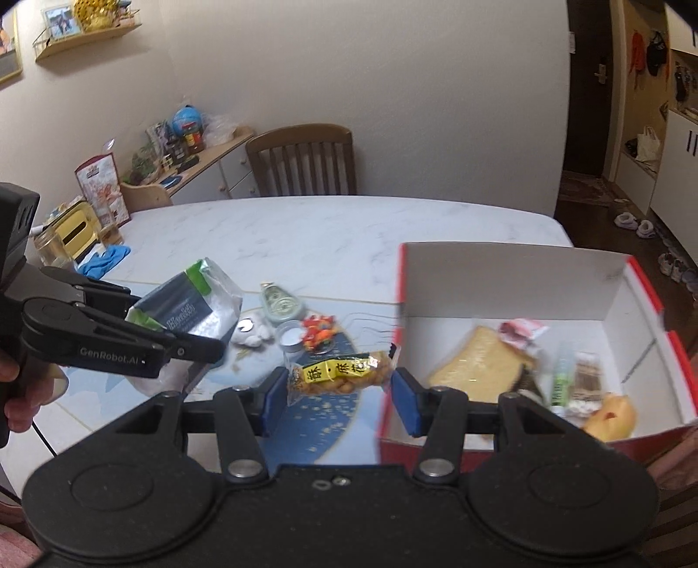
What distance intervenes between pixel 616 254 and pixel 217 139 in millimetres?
1360

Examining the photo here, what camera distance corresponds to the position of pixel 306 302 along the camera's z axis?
44.2cm

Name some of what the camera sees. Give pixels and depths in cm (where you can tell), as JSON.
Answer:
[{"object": "round tin", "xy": [291, 339], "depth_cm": 39.1}, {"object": "red box", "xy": [477, 460]}, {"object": "clear yellow-labelled snack packet", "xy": [340, 374]}, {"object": "bread slice", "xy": [476, 372], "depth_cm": 29.4}, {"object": "blue mat", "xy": [323, 433], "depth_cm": 29.9}, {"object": "wooden chair", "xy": [301, 160], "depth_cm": 125.2}]

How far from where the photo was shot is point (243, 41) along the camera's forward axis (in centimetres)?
95.2

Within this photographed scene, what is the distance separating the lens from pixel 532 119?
36.77 inches

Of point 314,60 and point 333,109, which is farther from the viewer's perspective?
point 333,109

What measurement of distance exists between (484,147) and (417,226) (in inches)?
32.34

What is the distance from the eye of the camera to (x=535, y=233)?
48.6 cm

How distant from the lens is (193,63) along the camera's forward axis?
3.376ft

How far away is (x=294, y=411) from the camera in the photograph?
321 millimetres

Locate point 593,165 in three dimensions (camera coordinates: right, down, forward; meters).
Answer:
(2.292, -1.218, 2.125)

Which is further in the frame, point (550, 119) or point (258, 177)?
point (258, 177)

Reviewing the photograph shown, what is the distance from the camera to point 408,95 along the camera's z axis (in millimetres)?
1013

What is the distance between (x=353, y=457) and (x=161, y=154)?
1265 millimetres

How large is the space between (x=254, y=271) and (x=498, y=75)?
108.8 cm

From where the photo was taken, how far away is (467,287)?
34.3 centimetres

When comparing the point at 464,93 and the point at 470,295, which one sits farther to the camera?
the point at 464,93

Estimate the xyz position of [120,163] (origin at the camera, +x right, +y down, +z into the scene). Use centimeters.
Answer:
(-78.5, -47.7, 87.8)
